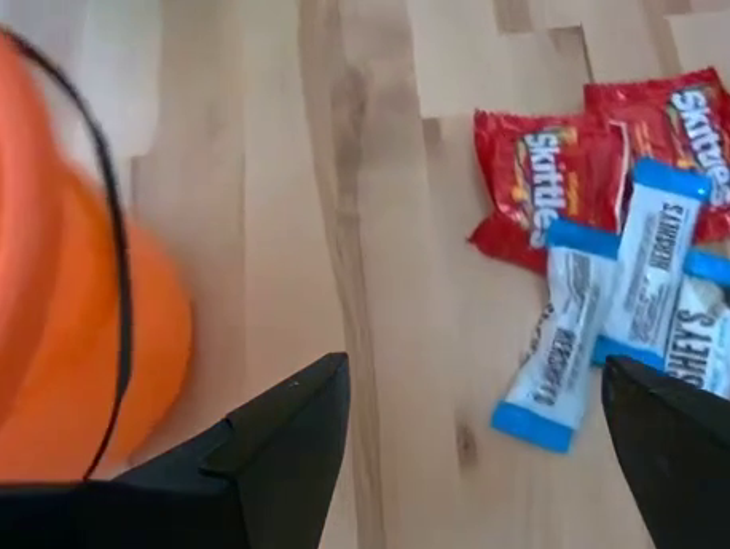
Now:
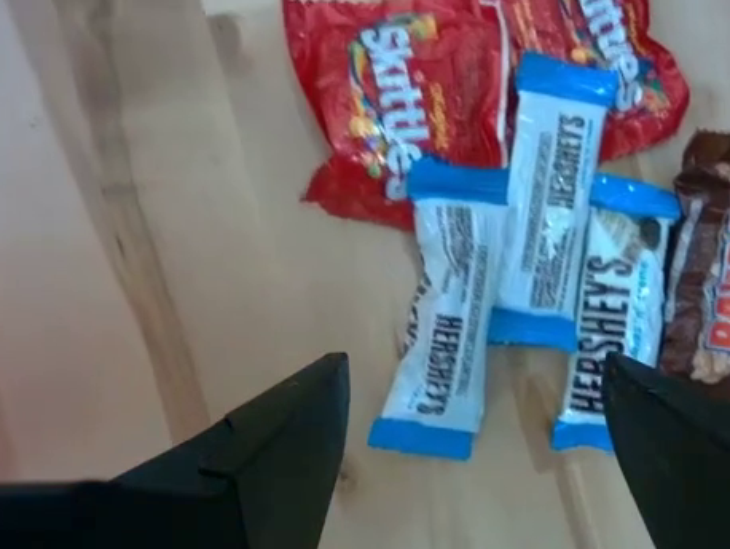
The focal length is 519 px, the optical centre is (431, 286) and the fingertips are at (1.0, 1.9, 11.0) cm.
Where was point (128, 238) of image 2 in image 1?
[346, 250]
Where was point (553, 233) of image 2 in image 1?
[652, 287]
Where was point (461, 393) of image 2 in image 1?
[569, 391]
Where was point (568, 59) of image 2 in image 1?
[673, 165]
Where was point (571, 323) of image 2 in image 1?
[661, 358]
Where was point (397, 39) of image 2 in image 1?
[549, 141]
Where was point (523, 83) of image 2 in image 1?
[637, 179]
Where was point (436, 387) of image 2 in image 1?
[550, 382]
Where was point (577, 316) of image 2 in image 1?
[666, 354]
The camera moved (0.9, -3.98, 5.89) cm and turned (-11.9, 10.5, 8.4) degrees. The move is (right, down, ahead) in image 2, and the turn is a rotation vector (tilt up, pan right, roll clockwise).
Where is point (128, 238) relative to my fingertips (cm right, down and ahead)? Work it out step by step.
Match in image 1: (346, 250)
Lens distortion: small
Corrected for the turn = (346, 250) rotated by (11.9, -10.5, -8.4) degrees = (226, 155)
Disparity in x = 226 - 128 = 98 px
Pixels from centre = 226 - 431 = -205 px
Depth = (focal length × move right - pixels from centre × move ahead) / disparity = (519 × 0.9 - (-205) × 5.89) / 98 = (467.1 - (-1207.45)) / 98 = 1674.55 / 98 = 17.1 cm
Right of the camera = (x - centre x) × depth / focal length = (128 - 431) × 17.1 / 519 = -10.0 cm
Down from the camera = (y - centre y) × depth / focal length = (238 - 286) × 17.1 / 519 = -1.6 cm
Offset = (right, down, depth) - fingertips = (-10.0, -1.6, 17.1) - (1.0, 1.9, 11.0) = (-11.0, -3.5, 6.1) cm
Would closing now pinch that exact spot? no
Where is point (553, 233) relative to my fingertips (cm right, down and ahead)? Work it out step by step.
Match in image 1: (652, 287)
Lens distortion: small
Corrected for the turn = (652, 287) rotated by (11.9, -10.5, -8.4) degrees = (541, 156)
Disparity in y = 156 - 233 = -77 px
Pixels from centre = 156 - 286 = -130 px
Depth = (focal length × move down - pixels from centre × move ahead) / disparity = (519 × (-3.98) - (-130) × 5.89) / (-77) = (-2065.62 - (-765.7)) / (-77) = -1299.92 / (-77) = 16.9 cm
Right of the camera = (x - centre x) × depth / focal length = (553 - 431) × 16.9 / 519 = 4.0 cm
Down from the camera = (y - centre y) × depth / focal length = (233 - 286) × 16.9 / 519 = -1.7 cm
Offset = (right, down, depth) - fingertips = (4.0, -1.7, 16.9) - (1.0, 1.9, 11.0) = (3.0, -3.6, 5.9) cm
Would closing now pinch that exact spot? no
